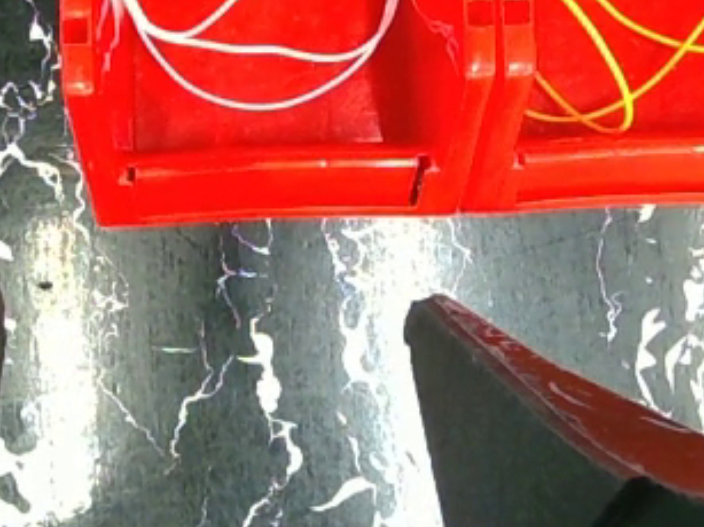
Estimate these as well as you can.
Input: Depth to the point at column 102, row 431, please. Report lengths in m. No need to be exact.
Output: 0.32 metres
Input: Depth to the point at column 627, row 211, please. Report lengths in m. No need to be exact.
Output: 0.34 metres
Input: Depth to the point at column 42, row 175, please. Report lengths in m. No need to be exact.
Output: 0.31 metres
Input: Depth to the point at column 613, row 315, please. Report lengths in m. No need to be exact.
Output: 0.34 metres
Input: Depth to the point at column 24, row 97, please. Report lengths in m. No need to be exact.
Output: 0.31 metres
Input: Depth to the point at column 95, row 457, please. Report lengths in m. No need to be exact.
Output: 0.32 metres
